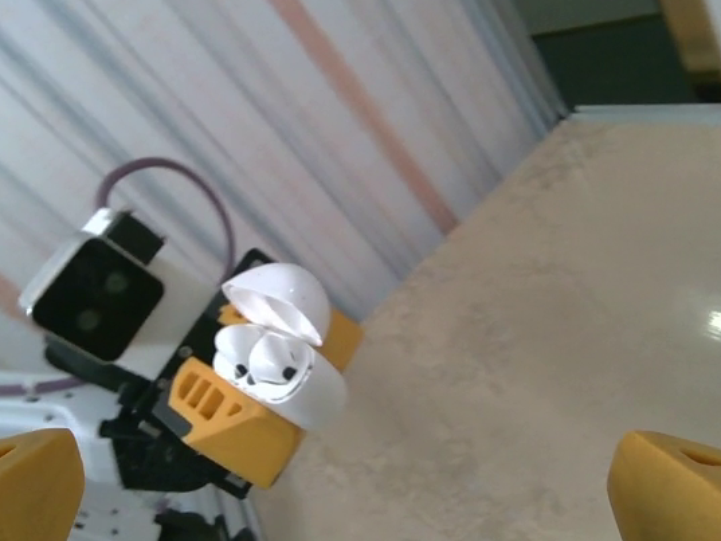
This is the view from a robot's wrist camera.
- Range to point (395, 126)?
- 795 millimeters
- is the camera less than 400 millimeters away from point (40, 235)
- no
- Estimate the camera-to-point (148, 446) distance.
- 227 millimeters
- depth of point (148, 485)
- 231 millimeters
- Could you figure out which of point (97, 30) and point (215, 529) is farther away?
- point (97, 30)
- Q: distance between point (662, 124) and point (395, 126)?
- 356 millimeters
